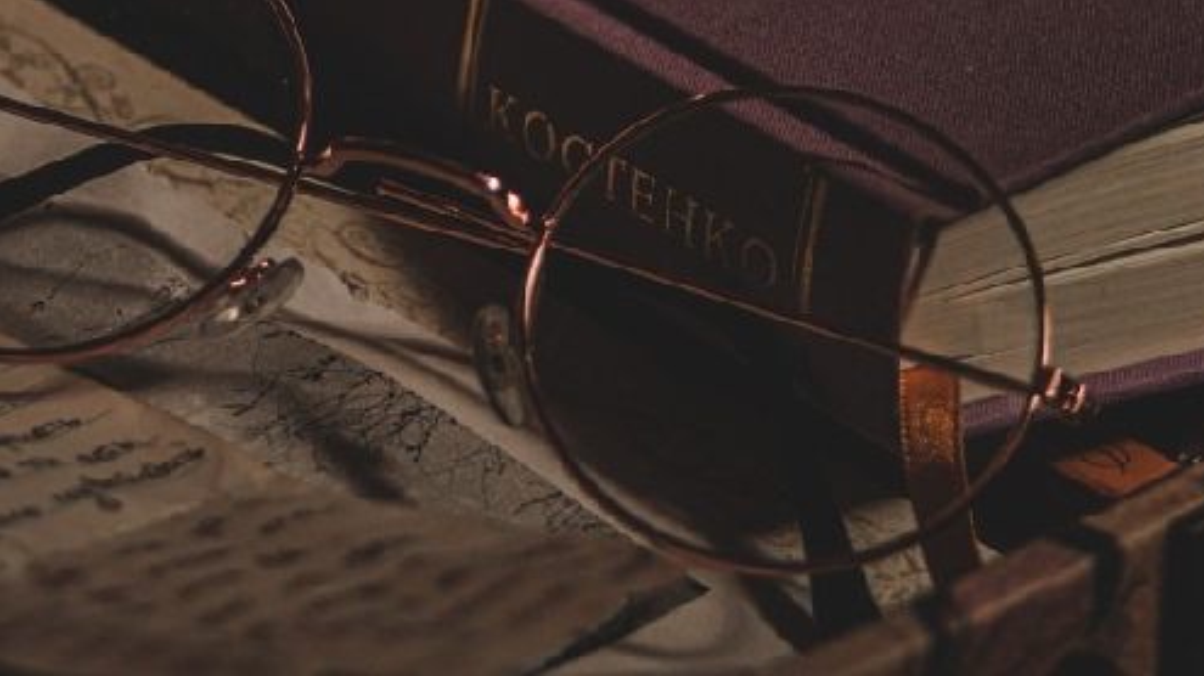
What is the depth value of the eyeglass nose bridge located at (426, 171)? In inches, please.

15.4

Give an estimate of the distance between the eyeglass nose bridge located at (426, 171) and the book spine located at (404, 6). In inches, please.

0.9

Looking at this photo, what's the depth of the round eyeglass lens located at (784, 329)? In inches, please.

14.9

